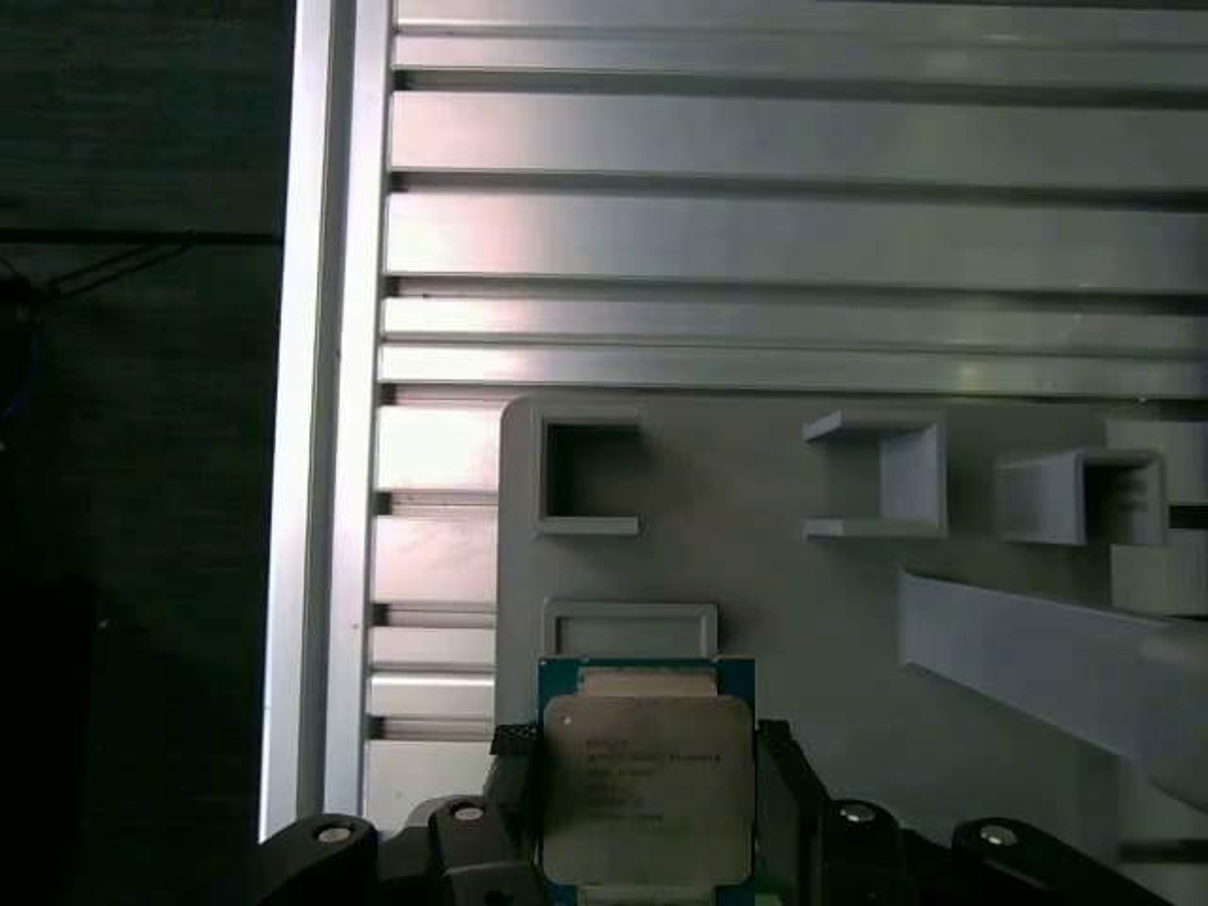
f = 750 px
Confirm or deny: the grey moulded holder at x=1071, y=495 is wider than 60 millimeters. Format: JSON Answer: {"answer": false}
